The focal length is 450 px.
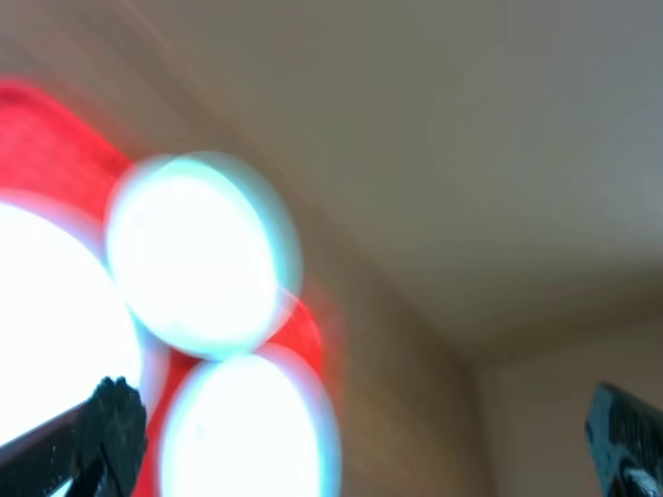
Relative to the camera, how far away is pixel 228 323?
0.439m

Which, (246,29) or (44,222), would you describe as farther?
(246,29)

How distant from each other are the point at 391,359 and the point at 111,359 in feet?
1.606

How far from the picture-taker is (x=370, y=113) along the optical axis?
2.037 ft

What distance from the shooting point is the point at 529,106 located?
594 mm

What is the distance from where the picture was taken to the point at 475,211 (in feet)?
2.440

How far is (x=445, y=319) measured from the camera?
0.985 metres

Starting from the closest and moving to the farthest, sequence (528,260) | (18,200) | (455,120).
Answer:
(18,200)
(455,120)
(528,260)

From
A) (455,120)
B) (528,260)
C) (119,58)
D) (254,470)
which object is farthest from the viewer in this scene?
(528,260)

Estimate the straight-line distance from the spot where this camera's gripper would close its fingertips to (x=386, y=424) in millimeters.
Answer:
593

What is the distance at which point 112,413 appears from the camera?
88 mm

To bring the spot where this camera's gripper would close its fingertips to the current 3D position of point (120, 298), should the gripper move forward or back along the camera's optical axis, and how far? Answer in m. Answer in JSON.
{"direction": "forward", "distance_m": 0.245}

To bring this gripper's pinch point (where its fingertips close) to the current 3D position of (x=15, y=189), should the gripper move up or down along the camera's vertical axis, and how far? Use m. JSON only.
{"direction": "up", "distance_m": 0.075}

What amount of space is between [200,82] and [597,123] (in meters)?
0.541

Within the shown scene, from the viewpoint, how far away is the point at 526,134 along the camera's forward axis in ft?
2.053

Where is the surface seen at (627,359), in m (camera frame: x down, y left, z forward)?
(0.243, -0.647, 0.925)

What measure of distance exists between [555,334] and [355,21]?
0.841 meters

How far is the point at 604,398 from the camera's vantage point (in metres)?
0.086

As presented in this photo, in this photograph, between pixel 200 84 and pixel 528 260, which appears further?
pixel 528 260

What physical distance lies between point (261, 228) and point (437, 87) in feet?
0.994

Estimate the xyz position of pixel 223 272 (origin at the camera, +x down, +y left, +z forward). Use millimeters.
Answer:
(24, 108, 462)

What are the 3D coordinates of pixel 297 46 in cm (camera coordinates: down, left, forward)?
(-25.0, 4.1, 55.8)

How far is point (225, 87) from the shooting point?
0.606 m

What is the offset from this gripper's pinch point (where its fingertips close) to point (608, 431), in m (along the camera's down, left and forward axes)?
(0.002, -0.048, -0.012)

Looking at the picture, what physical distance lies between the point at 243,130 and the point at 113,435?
571 mm

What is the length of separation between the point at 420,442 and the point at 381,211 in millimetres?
383

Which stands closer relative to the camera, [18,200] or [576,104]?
[18,200]
